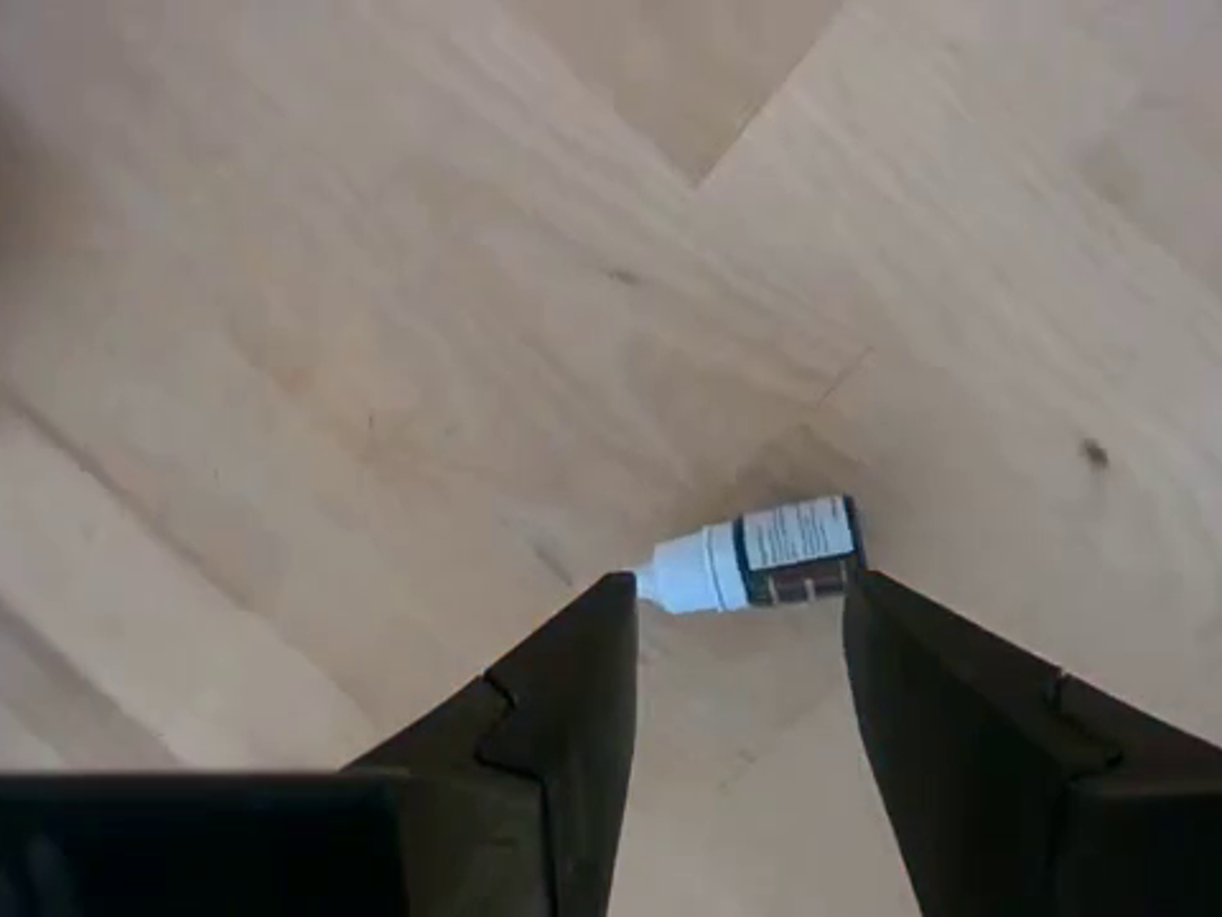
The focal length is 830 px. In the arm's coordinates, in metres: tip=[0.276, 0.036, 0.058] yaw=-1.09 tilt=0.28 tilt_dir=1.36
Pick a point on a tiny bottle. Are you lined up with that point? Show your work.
Tiny bottle: at (749, 554)
Spot straight below the gripper: (770, 517)
Gap right in the image ≈ -0.004 m
Gap up in the image ≈ -0.006 m
Image right, in the arm's axes = (cos(yaw), sin(yaw)) = (cos(-1.09), sin(-1.09)) = (0.462, -0.887)
Image up, in the arm's axes = (-sin(yaw), cos(yaw)) = (0.887, 0.462)
Move = gap right × image right + gap up × image up = -0.004 × (0.462, -0.887) + (-0.006) × (0.887, 0.462) = (-0.007, 0.001) m
Goal = tip + move = (0.276, 0.036) + (-0.007, 0.001) = (0.269, 0.037) m
Distance to move = √((-0.007)² + 0.001²) = 0.007 m
Lined up (within 0.02 m)? 0.007 < 0.02, so yes
